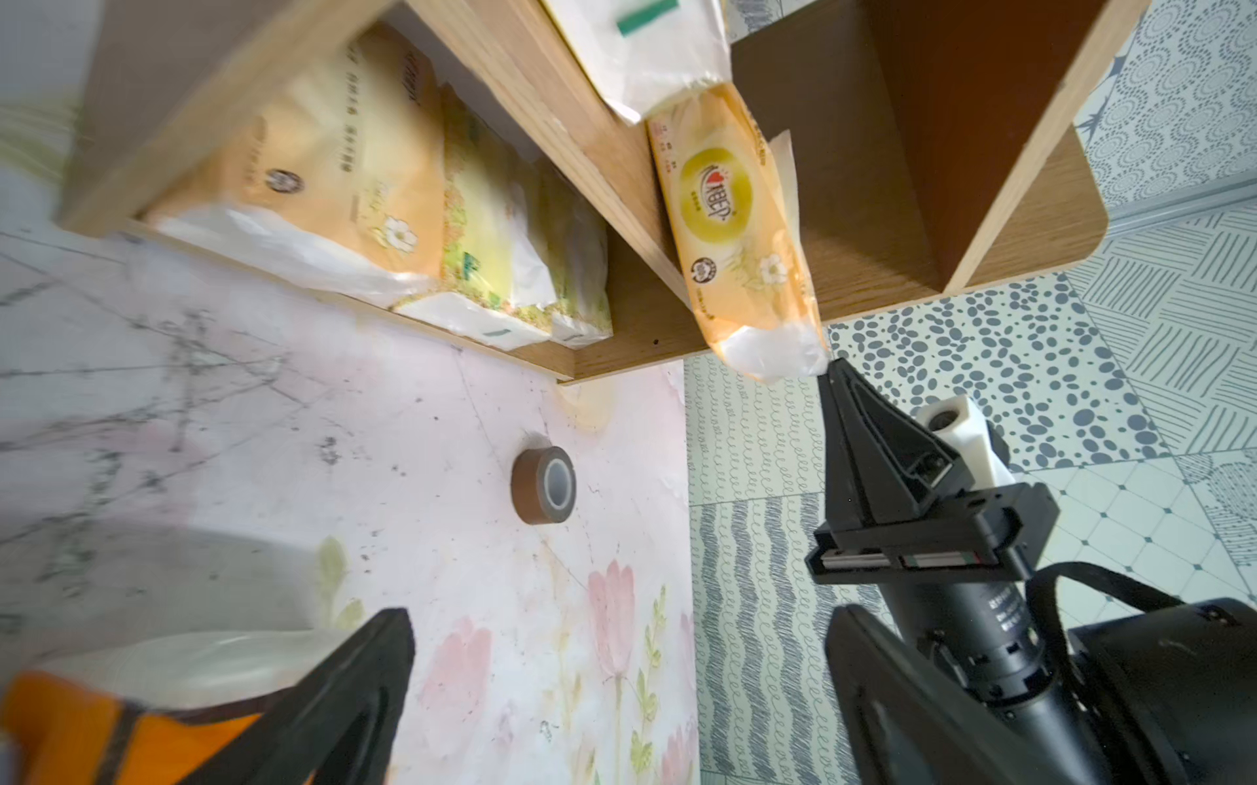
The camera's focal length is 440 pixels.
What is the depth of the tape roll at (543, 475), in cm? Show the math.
Physical size ~ 5.4 cm
Edges: (511, 488), (575, 482)
Apparent size = sqrt((575 - 511)**2 + (488 - 482)**2) = 64 px
Distance from the camera = focal length * physical size / apparent size = 440 * 5.4 / 64 = 37.1 cm
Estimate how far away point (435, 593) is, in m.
0.265
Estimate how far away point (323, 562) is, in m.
0.213
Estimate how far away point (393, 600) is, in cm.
24.1
